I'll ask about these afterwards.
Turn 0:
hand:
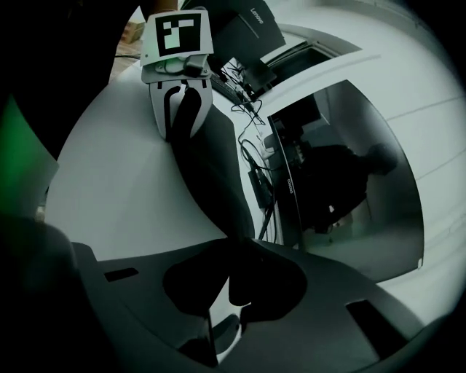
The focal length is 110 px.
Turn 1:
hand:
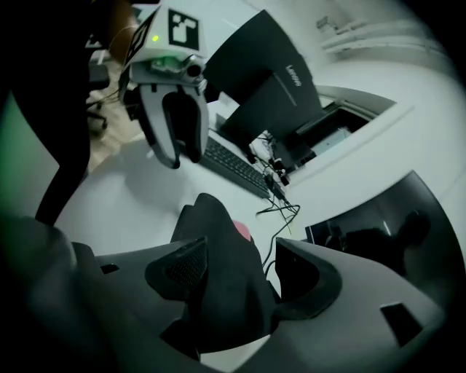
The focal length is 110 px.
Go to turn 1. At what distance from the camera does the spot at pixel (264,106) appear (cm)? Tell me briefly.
Looks like 36.2 cm.
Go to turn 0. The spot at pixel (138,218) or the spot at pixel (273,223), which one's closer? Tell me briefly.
Going with the spot at pixel (138,218).
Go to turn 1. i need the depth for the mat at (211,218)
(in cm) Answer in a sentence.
That's 20.8 cm.
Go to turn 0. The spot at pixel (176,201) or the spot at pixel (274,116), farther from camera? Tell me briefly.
Farther: the spot at pixel (274,116)
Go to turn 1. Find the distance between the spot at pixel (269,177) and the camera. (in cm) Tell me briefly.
Roughly 48.4 cm.
